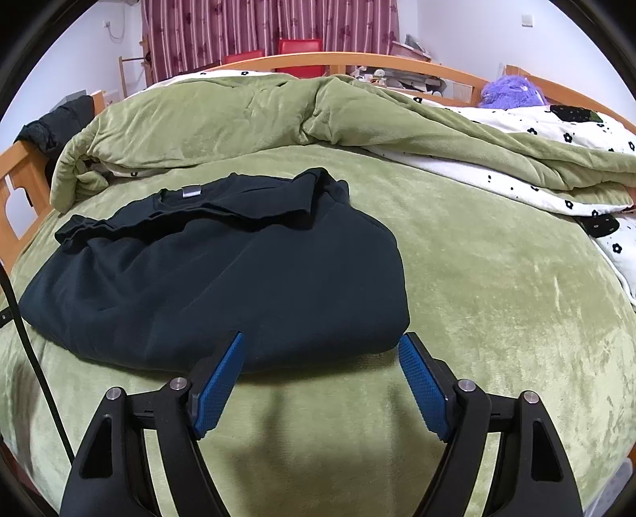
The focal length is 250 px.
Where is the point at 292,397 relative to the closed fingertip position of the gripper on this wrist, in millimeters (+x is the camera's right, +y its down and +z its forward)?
(-23, 55, 30)

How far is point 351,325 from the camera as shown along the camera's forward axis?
15.2cm

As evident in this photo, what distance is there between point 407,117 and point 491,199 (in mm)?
226

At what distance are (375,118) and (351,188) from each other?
188 millimetres

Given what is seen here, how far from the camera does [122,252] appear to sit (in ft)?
0.759

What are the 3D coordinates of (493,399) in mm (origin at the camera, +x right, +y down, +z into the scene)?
(64, 48, 66)

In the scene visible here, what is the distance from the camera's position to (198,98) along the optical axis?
19.30 inches

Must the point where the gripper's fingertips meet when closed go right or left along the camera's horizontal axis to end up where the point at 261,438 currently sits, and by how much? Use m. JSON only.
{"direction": "left", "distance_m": 0.044}

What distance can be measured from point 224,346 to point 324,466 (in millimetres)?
109

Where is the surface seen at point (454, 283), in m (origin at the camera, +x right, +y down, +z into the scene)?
(0.135, 0.012, 0.227)

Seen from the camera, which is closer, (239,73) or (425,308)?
(425,308)

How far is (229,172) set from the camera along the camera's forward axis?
42.9 centimetres

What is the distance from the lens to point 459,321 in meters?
0.195

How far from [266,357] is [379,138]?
437 millimetres

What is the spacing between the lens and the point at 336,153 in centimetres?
46.2

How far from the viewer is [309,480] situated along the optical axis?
11.6cm

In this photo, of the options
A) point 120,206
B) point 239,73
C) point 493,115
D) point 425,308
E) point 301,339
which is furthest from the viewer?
point 239,73

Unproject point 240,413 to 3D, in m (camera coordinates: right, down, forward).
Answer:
(-0.060, 0.103, 0.149)

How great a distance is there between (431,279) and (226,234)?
0.217 metres

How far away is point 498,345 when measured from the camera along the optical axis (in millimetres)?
174

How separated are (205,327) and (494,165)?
533 millimetres

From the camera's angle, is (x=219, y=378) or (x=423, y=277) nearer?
(x=219, y=378)

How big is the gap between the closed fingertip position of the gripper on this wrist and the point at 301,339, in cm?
2.5

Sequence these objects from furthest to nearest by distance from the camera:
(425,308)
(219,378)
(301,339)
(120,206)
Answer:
(120,206), (425,308), (301,339), (219,378)

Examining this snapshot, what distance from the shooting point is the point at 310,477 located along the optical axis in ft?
0.387

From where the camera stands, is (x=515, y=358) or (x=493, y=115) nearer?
(x=515, y=358)

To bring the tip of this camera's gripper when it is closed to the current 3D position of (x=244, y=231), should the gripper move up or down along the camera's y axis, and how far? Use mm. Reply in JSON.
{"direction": "up", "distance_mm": 78}
